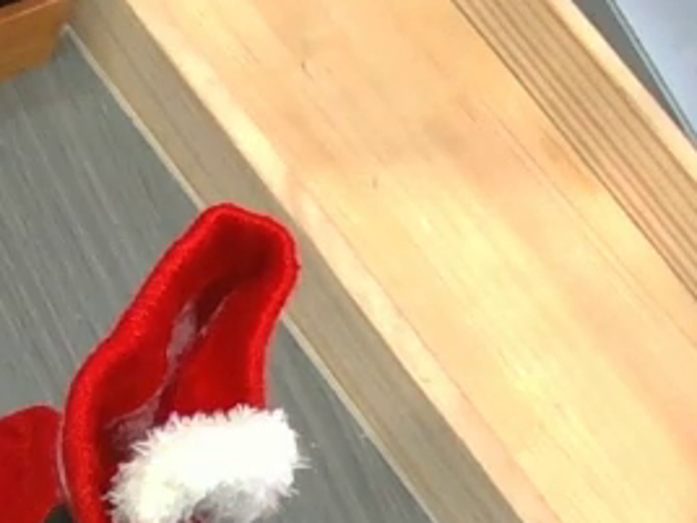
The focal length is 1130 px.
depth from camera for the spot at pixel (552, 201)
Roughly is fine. The depth is 64 centimetres.
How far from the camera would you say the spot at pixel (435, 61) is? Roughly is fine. Approximately 65 centimetres.
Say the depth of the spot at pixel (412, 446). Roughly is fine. It's 51 centimetres away.
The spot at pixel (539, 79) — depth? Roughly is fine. 66 centimetres or so.
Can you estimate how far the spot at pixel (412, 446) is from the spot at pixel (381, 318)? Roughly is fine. Best guess: 6 centimetres.
